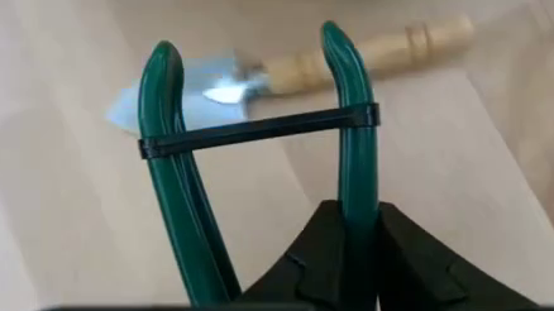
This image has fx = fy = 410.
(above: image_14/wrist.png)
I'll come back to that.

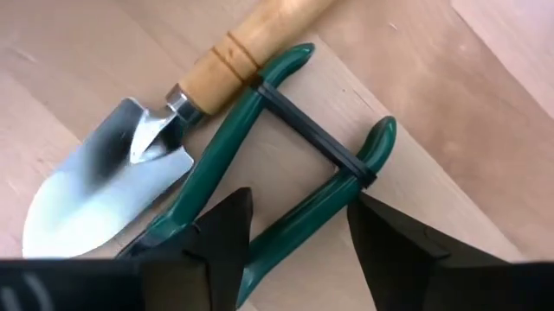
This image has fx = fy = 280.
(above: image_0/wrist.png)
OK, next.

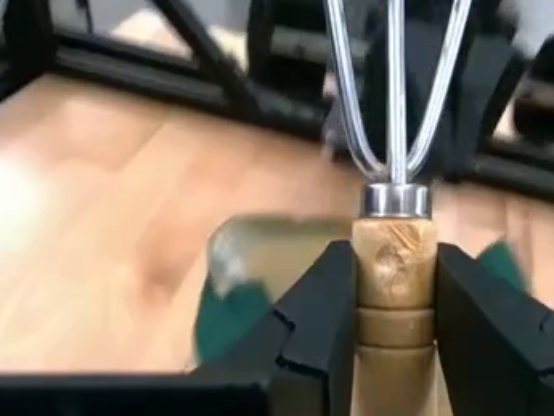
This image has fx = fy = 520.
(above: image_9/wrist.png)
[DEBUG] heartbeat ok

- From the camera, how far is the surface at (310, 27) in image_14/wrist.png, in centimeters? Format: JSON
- {"value_cm": 20}
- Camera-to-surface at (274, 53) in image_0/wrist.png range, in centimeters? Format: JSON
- {"value_cm": 10}
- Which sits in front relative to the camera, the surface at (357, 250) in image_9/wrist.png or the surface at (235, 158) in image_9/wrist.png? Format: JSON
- {"value": "surface at (357, 250) in image_9/wrist.png"}
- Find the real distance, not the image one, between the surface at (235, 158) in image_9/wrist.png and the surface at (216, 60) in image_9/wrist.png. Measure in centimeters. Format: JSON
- {"value_cm": 9}
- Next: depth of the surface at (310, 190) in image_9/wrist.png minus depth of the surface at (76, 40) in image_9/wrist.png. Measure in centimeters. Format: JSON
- {"value_cm": -10}
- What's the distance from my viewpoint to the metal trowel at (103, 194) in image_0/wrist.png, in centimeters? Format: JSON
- {"value_cm": 10}
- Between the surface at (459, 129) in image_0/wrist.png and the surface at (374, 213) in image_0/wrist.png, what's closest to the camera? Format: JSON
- {"value": "surface at (374, 213) in image_0/wrist.png"}
